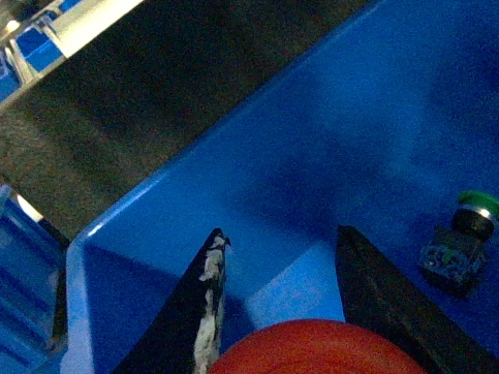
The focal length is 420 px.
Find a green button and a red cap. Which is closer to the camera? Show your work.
Green button: pixel (465, 237), depth: about 31.0 cm
Red cap: pixel (320, 359), depth: about 6.3 cm
Depths: 6.3 < 31.0
Answer: red cap
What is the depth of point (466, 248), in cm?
30.5
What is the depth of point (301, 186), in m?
0.39
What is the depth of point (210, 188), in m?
0.35
